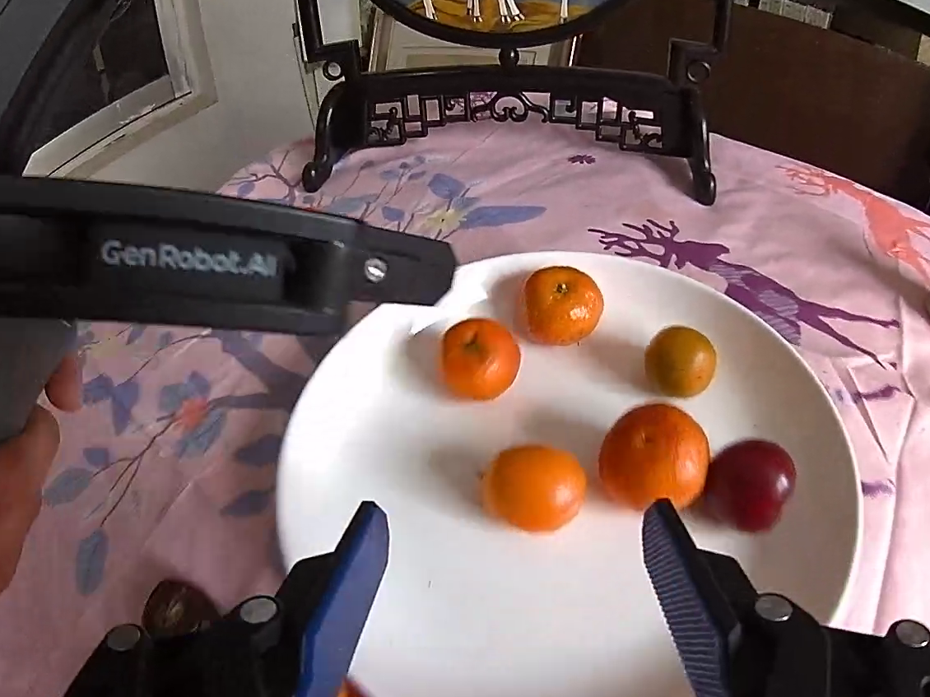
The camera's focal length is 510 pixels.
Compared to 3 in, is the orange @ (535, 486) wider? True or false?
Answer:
false
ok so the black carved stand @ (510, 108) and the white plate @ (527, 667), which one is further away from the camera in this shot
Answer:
the black carved stand
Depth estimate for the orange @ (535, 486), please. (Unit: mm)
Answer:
184 mm
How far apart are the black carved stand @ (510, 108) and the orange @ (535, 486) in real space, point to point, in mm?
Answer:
401 mm
